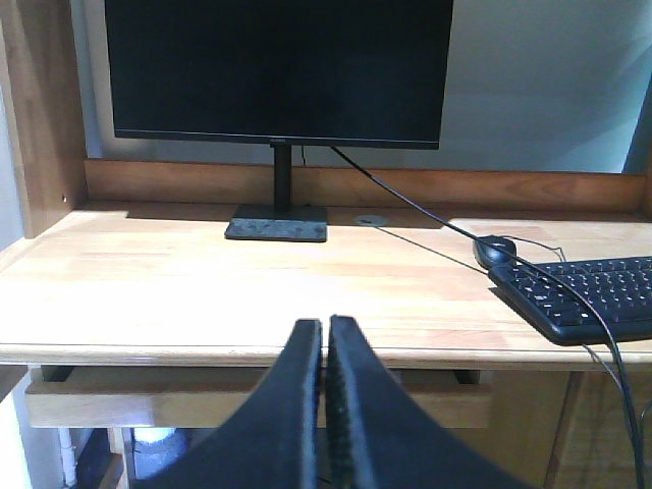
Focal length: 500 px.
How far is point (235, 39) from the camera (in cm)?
79.5
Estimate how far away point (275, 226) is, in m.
0.893
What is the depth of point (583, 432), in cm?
63.5
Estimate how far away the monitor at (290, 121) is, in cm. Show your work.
Actual span ≈ 53.7 cm
Edges: (113, 121), (441, 121)
Apparent span = 441 - 113 = 328 px
Depth = focal length × actual span / apparent span = 500 × 53.7 / 328 = 81.9 cm
